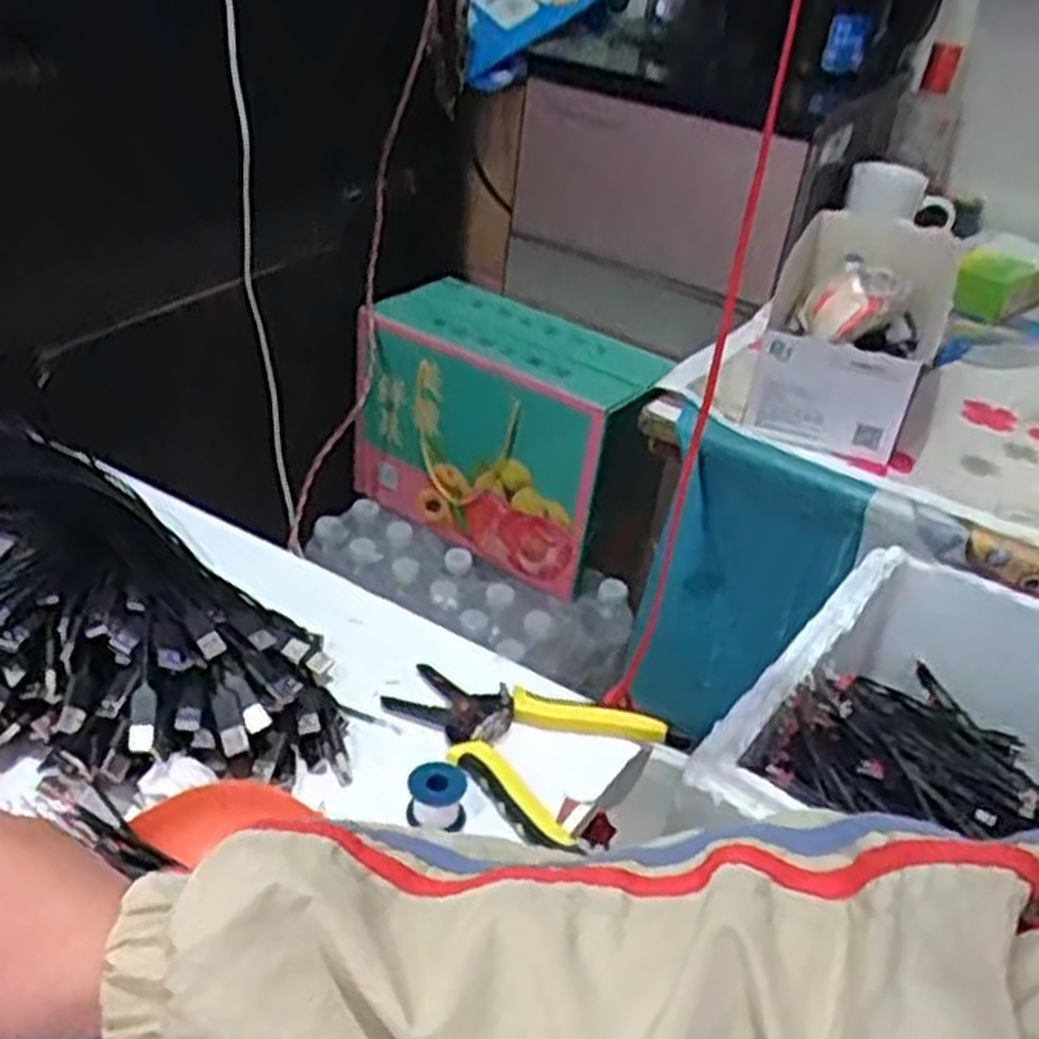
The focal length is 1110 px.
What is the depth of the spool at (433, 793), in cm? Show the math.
Endpoints: (436, 761), (436, 830)
True size ≈ 3.6 cm
Apparent size = 830 - 761 = 69 px
Depth = focal length · true size / apparent size = 1110 · 3.6 / 69 = 57.9 cm
